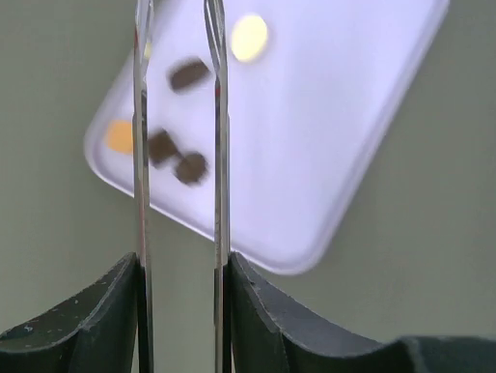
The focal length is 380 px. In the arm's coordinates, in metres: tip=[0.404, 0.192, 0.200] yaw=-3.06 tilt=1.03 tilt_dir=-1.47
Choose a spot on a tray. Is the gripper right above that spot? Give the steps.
Tray: pixel (314, 105)
Going straight down, the gripper lands at: (194, 263)
Error right in the picture ≈ 0.106 m
Error up in the picture ≈ 0.138 m
Picture right, in the arm's axes = (cos(yaw), sin(yaw)) = (cos(-3.06), sin(-3.06)) = (-0.997, -0.082)
Picture up, in the arm's axes = (-sin(yaw), cos(yaw)) = (0.082, -0.997)
Move = error right * picture right + error up * picture up = 0.106 * (-0.997, -0.082) + 0.138 * (0.082, -0.997) = (-0.094, -0.146) m
Goal = tip + move = (0.404, 0.192) + (-0.094, -0.146) = (0.310, 0.046) m
Length of the move = sqrt((-0.094)^2 + (-0.146)^2) = 0.174 m
Lined up (within 0.02 m)? 0.174 >= 0.02, so no
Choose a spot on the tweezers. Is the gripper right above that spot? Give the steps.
Tweezers: pixel (145, 14)
Going straight down, the gripper lands at: (194, 263)
Error right in the picture ≈ -0.046 m
Error up in the picture ≈ 0.227 m
Picture right, in the arm's axes = (cos(yaw), sin(yaw)) = (cos(-3.06), sin(-3.06)) = (-0.997, -0.082)
Picture up, in the arm's axes = (-sin(yaw), cos(yaw)) = (0.082, -0.997)
Move = error right * picture right + error up * picture up = -0.046 * (-0.997, -0.082) + 0.227 * (0.082, -0.997) = (0.064, -0.223) m
Goal = tip + move = (0.404, 0.192) + (0.064, -0.223) = (0.468, -0.031) m
Length of the move = sqrt(0.064^2 + (-0.223)^2) = 0.232 m
Lined up (within 0.02 m)? 0.232 >= 0.02, so no
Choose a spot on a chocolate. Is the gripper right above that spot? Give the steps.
Chocolate: pixel (194, 70)
Going straight down, the gripper lands at: (194, 263)
Error right in the picture ≈ 0.000 m
Error up in the picture ≈ 0.168 m
Picture right, in the arm's axes = (cos(yaw), sin(yaw)) = (cos(-3.06), sin(-3.06)) = (-0.997, -0.082)
Picture up, in the arm's axes = (-sin(yaw), cos(yaw)) = (0.082, -0.997)
Move = error right * picture right + error up * picture up = 0.000 * (-0.997, -0.082) + 0.168 * (0.082, -0.997) = (0.014, -0.167) m
Goal = tip + move = (0.404, 0.192) + (0.014, -0.167) = (0.418, 0.025) m
Length of the move = sqrt(0.014^2 + (-0.167)^2) = 0.168 m
Lined up (within 0.02 m)? 0.168 >= 0.02, so no
